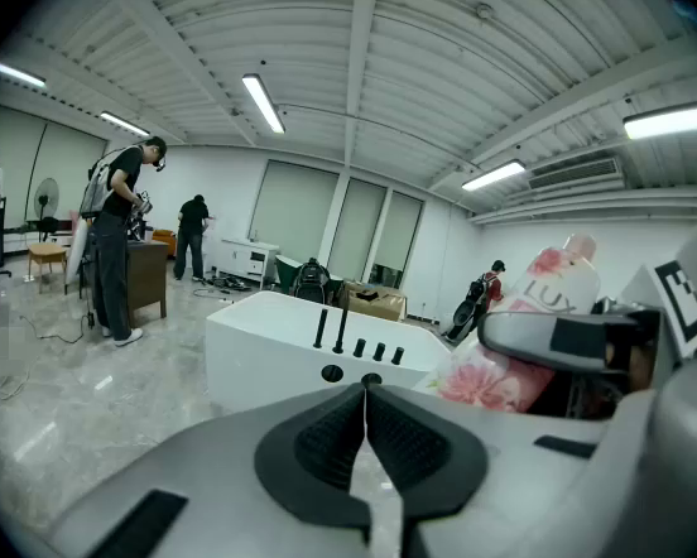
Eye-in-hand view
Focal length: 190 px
Judging by depth only, is point (215, 153) nearer to the viewer than point (453, 159)?
Answer: nope
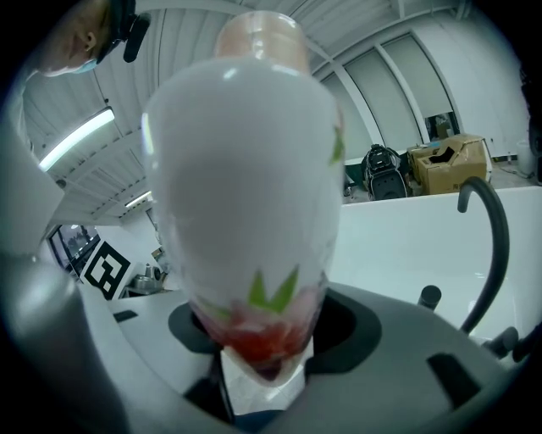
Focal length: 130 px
Judging by depth only, is point (357, 216) nearer to the viewer than point (155, 250)?
Answer: yep
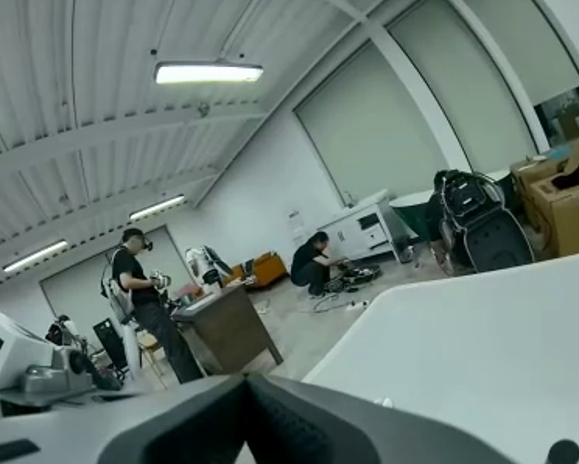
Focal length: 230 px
Judging by depth only, is point (53, 136) nearer to the viewer than point (266, 120)?
Answer: yep
